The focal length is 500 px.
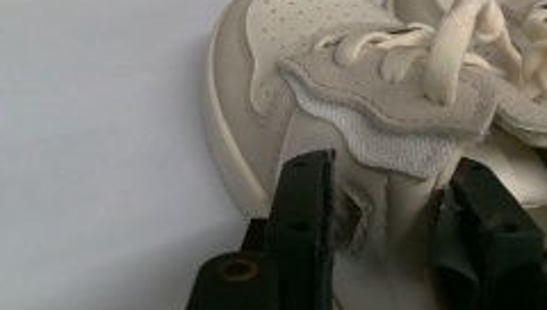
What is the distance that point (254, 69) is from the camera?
142 millimetres

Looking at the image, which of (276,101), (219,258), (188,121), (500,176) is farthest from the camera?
(188,121)

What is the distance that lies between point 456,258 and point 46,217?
0.113m

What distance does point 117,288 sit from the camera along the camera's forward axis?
136mm

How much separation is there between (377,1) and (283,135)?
0.414 feet

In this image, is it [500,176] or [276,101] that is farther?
[276,101]

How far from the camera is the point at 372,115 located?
9.7 centimetres

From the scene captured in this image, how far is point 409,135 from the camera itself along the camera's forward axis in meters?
0.093

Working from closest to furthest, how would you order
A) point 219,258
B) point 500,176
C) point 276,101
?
point 219,258, point 500,176, point 276,101

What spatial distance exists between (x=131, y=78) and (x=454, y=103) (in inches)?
4.64

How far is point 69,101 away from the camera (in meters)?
0.167

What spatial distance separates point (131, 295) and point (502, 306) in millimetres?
97

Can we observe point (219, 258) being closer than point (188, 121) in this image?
Yes

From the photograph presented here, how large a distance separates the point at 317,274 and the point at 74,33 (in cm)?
14.6

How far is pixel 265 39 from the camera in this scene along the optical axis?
149mm

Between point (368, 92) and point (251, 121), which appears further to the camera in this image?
point (251, 121)

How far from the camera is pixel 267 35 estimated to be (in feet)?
0.493

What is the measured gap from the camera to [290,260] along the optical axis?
0.245 ft

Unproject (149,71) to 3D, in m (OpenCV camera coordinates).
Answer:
(-0.042, -0.029, 0.179)

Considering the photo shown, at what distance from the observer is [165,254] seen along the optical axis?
5.64 inches

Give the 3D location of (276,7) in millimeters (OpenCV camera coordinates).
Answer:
(2, -46, 159)

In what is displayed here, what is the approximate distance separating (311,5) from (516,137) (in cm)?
8.4

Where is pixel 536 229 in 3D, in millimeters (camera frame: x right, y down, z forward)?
(40, 11, 71)
